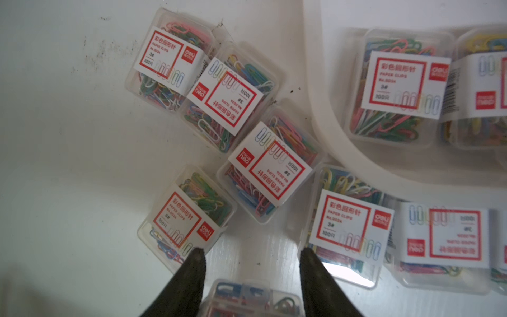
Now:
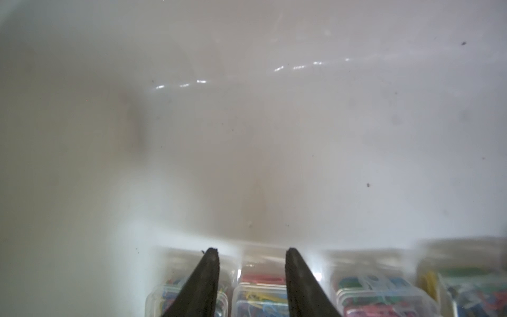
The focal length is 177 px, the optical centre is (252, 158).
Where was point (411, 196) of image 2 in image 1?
out of view
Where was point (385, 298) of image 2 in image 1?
out of view
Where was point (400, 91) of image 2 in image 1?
out of view
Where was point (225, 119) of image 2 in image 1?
out of view
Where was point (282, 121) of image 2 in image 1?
out of view
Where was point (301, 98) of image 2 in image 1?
out of view
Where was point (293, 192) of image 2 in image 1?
out of view
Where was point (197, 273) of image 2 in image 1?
on the gripper
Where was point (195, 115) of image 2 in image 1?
out of view
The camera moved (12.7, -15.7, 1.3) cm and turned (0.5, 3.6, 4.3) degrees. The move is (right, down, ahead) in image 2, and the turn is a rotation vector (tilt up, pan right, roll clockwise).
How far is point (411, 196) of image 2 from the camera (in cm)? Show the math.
Same point in image 1: out of view, so can't triangulate
Estimated depth ~ 11.8 cm
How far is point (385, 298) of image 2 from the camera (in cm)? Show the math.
Same point in image 1: out of view, so can't triangulate
Estimated depth ~ 11.2 cm
